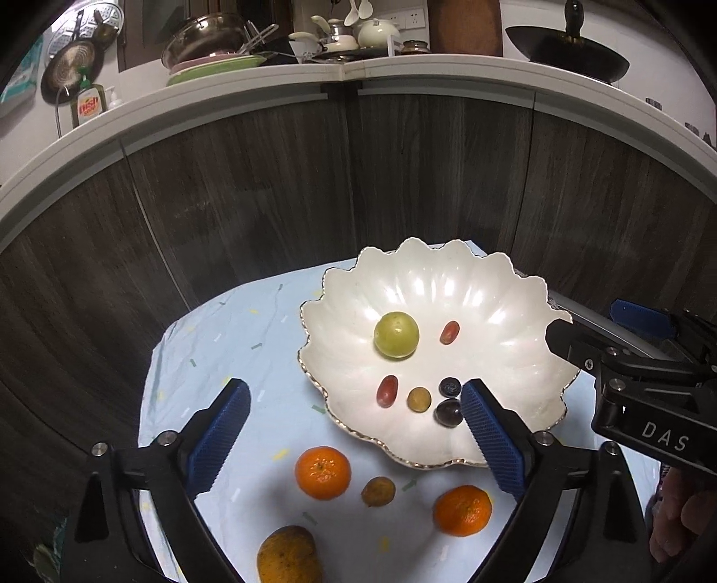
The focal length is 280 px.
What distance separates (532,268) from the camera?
428 millimetres

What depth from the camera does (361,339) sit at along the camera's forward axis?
31.1cm

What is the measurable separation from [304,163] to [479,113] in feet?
1.110

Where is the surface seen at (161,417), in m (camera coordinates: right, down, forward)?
(-0.222, 0.130, 0.240)

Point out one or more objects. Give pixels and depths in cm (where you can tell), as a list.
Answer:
- cloth (215, 341): 33.1 cm
- scalloped bowl (506, 287): 30.9 cm
- mango (289, 556)
- dark grape (448, 412): 21.8 cm

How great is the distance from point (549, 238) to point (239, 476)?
543 millimetres

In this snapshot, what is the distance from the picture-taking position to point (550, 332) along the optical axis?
117 millimetres

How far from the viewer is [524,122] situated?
0.954ft

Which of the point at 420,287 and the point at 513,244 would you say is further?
the point at 513,244

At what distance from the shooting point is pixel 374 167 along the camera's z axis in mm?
540

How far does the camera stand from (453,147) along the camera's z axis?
0.402m

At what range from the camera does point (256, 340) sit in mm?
332

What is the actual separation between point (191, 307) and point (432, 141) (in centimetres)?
52.2

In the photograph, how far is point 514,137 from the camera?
318mm

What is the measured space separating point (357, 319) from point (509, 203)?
330mm

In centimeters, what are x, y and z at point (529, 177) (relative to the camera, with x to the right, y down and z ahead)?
(27.8, -20.4, 34.3)

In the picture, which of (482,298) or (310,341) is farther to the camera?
(482,298)

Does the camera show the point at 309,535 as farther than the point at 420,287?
No
